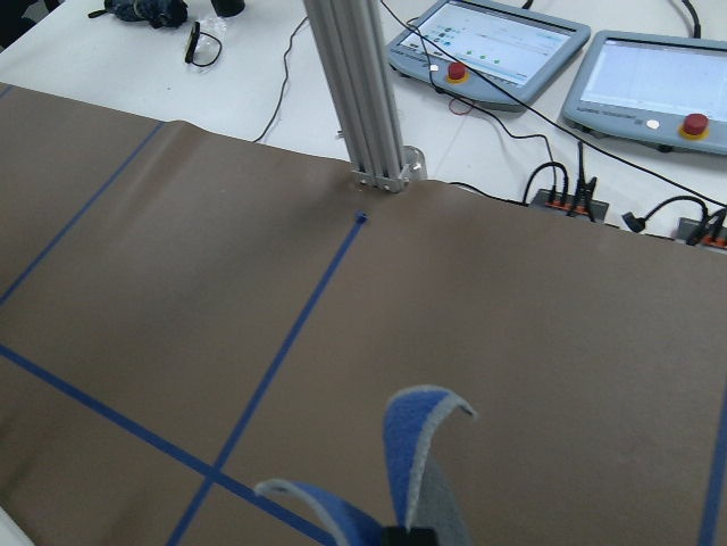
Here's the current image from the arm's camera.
i need the depth for the spot at (x=127, y=461) 52.3 cm.
Is the spot at (x=414, y=431) nearer to the point the photo was taken from than the spot at (x=349, y=323)? Yes.
checking depth order, the spot at (x=704, y=105) or the spot at (x=5, y=165) nearer the camera? The spot at (x=704, y=105).
How far off is the spot at (x=273, y=76) from whoever took this picture? 102.1 cm.
Would the spot at (x=312, y=391) be more than 69 cm from the camera in this shot? No.
